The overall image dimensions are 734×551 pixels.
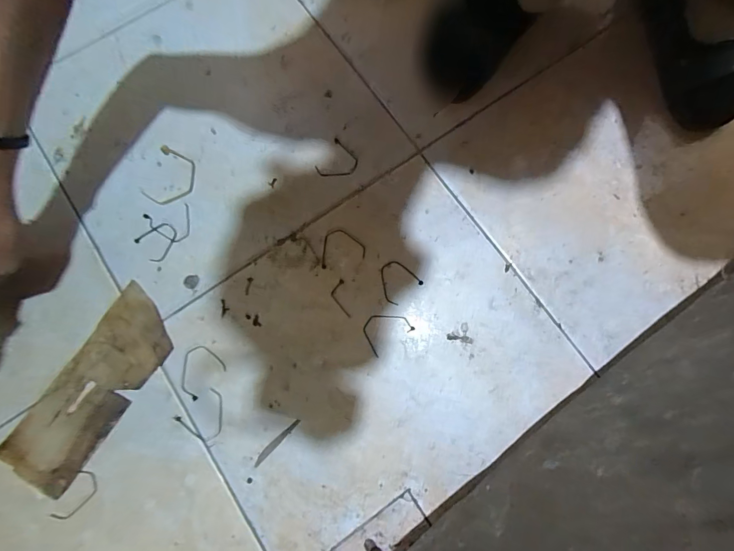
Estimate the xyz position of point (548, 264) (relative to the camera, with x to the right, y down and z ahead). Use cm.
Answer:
(22.1, -1.4, 47.3)

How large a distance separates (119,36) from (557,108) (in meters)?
0.62

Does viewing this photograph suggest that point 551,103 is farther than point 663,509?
Yes

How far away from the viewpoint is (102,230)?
515 millimetres

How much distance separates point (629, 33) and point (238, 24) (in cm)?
54.9

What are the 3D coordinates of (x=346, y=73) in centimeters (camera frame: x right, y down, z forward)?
(-2.7, -27.6, 54.1)

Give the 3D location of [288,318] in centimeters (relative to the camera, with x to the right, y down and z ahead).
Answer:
(-9.0, 4.9, 47.5)

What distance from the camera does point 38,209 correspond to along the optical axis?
517mm

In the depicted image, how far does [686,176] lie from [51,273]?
804mm

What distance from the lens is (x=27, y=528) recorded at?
454 millimetres

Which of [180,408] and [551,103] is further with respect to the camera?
[551,103]

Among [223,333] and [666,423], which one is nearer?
[666,423]

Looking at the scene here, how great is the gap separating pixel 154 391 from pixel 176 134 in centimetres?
32.0

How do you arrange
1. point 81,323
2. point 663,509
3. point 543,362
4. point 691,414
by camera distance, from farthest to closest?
point 81,323, point 543,362, point 691,414, point 663,509

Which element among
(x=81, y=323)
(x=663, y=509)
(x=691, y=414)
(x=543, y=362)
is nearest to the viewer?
(x=663, y=509)

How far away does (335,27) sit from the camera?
55.8cm

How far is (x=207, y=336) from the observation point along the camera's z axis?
1.583ft

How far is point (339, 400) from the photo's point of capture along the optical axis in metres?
0.45

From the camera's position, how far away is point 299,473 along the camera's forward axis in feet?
1.45

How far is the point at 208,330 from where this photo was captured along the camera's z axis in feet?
1.59

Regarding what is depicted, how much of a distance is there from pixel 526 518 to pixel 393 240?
0.31 meters

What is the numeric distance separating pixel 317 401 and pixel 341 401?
0.03m

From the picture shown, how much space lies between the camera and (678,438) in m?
0.25
